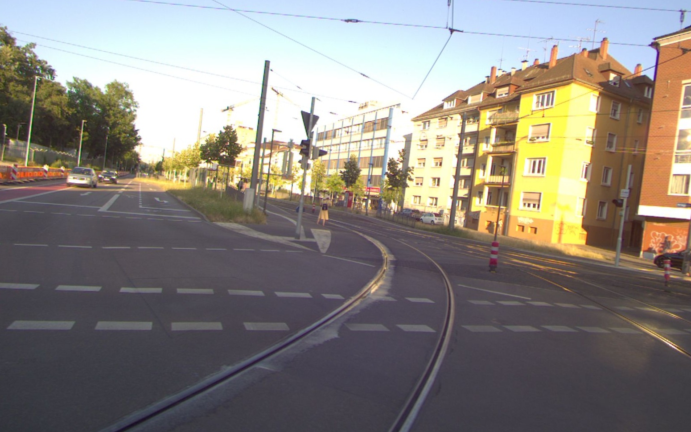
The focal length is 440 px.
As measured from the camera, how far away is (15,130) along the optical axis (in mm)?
77387

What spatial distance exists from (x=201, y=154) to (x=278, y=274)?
1786 inches

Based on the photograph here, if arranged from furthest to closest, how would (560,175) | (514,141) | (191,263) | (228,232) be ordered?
1. (514,141)
2. (560,175)
3. (228,232)
4. (191,263)

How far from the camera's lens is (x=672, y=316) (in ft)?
28.7

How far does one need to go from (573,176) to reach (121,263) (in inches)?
1688

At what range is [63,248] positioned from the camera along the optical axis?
27.5ft

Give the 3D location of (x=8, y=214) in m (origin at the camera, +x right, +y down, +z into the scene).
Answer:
(-9.57, -0.05, 12.65)

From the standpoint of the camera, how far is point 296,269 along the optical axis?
29.0ft

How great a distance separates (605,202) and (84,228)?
152 ft

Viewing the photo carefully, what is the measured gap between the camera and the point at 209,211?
767 inches

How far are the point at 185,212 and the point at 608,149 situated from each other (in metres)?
41.0

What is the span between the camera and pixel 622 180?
4451 cm

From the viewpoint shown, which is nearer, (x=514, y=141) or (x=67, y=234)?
(x=67, y=234)

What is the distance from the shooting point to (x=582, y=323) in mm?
7005

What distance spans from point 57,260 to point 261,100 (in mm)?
18913

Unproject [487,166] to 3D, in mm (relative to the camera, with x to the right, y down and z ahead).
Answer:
(16252, -5446, 49877)

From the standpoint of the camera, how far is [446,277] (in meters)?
10.3

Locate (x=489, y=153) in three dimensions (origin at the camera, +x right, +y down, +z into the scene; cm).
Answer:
(1639, -688, 4974)

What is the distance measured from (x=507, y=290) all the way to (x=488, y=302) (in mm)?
1734

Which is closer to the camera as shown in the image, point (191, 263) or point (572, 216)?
point (191, 263)

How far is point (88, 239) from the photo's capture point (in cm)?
972

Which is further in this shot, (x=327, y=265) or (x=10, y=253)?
(x=327, y=265)

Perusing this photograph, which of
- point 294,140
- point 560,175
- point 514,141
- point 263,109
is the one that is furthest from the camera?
point 514,141
